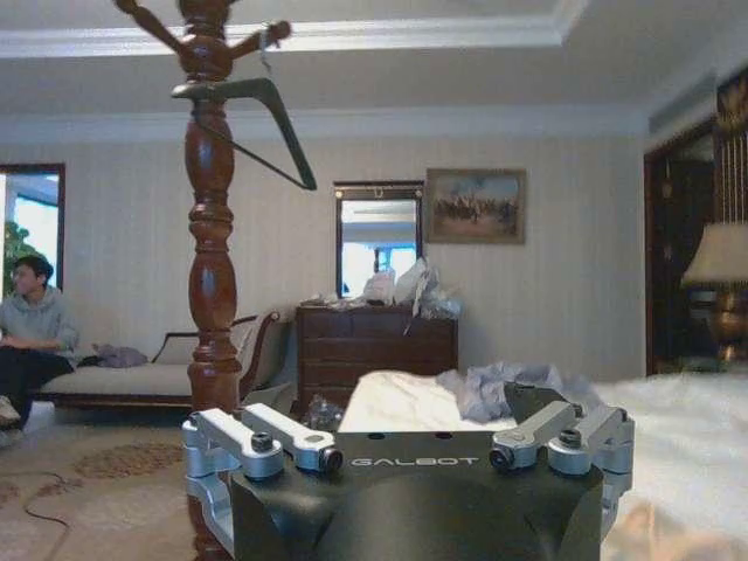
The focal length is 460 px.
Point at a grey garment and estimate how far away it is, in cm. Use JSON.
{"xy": [44, 320], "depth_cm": 315.4}
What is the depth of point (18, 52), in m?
2.876
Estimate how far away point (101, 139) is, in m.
3.950
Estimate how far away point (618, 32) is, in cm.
270.0
